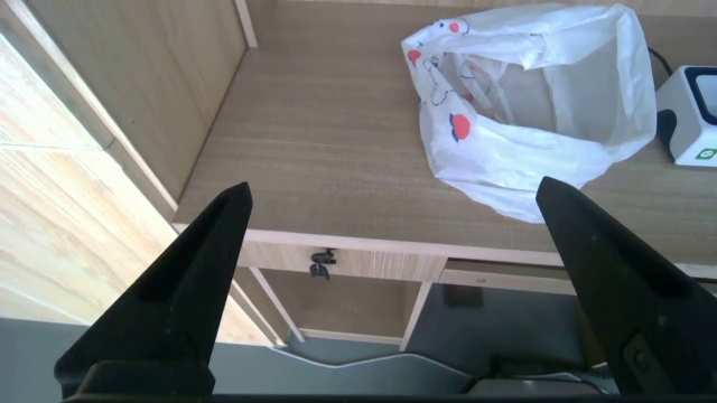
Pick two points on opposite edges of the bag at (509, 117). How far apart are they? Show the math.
Physical span ≈ 26.6 cm
Edges: (421, 135), (654, 88)
Span in pixels = √((654 - 421)² + (135 - 88)²) = 238 px
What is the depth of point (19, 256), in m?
0.536
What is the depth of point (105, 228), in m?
0.439
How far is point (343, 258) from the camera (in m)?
0.463
